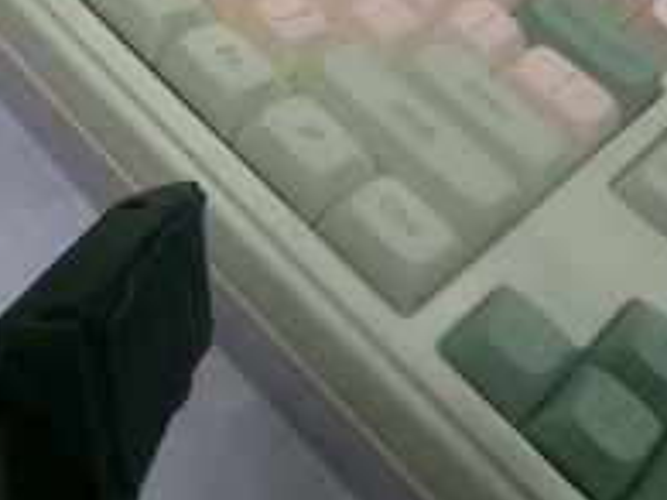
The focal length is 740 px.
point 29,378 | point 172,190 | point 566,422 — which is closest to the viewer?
point 29,378

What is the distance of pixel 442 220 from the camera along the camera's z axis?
13.7cm

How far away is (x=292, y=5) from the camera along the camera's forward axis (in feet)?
0.509

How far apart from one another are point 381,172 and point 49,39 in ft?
0.234

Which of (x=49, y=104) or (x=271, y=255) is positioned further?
(x=49, y=104)

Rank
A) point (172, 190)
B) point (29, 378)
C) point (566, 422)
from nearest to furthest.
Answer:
point (29, 378) < point (172, 190) < point (566, 422)

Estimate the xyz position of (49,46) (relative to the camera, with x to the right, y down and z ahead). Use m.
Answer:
(-0.056, -0.041, 0.150)

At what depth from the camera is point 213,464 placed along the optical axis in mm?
130

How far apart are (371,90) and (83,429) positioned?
94 mm

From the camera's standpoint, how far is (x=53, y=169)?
0.510ft

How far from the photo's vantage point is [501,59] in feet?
0.533

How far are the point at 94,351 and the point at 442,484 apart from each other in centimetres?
7.3

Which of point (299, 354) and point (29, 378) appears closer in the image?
point (29, 378)

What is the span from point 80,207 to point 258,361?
4.8cm

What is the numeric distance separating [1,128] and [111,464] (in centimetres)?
10.8

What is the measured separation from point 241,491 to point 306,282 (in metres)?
0.037

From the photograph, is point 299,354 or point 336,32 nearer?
point 299,354

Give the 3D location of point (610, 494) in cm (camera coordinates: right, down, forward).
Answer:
(4.3, 3.8, 11.5)

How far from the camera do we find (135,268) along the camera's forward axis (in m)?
0.079

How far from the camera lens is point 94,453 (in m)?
0.072

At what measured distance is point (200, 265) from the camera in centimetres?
9.7

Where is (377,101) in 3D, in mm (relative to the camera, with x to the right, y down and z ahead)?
(9, -29, 145)

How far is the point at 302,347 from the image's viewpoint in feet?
0.441
